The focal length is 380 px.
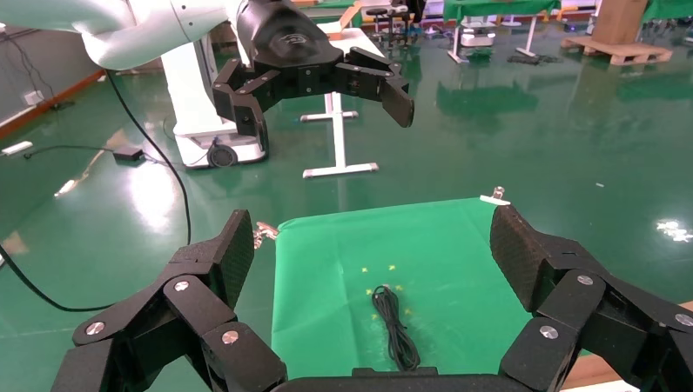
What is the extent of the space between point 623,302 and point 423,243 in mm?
794

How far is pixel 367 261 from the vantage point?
837 mm

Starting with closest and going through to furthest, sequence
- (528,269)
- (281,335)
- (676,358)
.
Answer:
1. (676,358)
2. (528,269)
3. (281,335)

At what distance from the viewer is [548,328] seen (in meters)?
0.082

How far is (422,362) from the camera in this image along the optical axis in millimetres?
627

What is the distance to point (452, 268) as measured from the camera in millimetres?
809

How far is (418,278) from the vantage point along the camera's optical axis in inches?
30.98

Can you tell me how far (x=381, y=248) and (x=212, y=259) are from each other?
0.776m

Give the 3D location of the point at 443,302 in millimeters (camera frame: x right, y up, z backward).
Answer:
(188, -206, -731)

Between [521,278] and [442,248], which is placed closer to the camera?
[521,278]

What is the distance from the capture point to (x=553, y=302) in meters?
0.091

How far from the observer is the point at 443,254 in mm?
845

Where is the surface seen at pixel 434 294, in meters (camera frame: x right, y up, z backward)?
(0.175, -0.195, -0.749)

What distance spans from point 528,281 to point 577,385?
591 mm

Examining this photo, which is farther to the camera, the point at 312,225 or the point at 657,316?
the point at 312,225

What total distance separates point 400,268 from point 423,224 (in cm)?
16.6

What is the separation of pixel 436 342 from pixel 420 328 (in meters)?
0.038

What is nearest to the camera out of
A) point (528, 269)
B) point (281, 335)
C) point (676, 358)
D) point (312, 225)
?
point (676, 358)

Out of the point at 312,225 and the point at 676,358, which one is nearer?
the point at 676,358

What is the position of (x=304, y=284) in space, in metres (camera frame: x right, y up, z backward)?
(-0.087, -0.184, -0.785)

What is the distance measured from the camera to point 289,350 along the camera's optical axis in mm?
655

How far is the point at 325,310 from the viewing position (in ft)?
2.386

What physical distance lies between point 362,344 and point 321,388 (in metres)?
0.637
